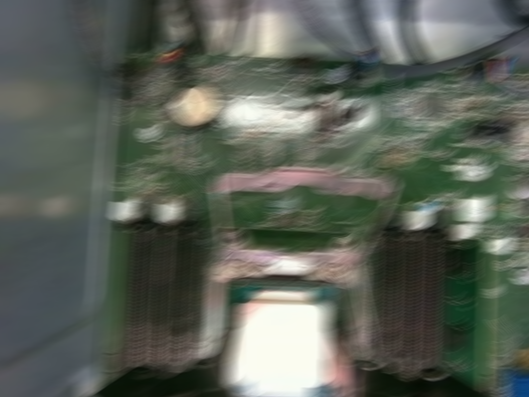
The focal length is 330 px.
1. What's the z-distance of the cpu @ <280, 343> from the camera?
5.9 inches
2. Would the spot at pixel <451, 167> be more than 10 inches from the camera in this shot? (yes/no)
no
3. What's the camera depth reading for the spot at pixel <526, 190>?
6.3 inches
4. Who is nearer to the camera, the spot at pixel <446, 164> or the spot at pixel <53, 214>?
the spot at pixel <53, 214>
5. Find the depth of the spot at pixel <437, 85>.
6.7 inches
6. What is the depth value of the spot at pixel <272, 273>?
6.5 inches
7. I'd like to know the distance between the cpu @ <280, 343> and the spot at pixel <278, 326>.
0.3 inches
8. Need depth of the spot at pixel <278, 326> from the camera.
5.9 inches
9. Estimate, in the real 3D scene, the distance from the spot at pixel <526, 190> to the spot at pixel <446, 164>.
1.6 inches
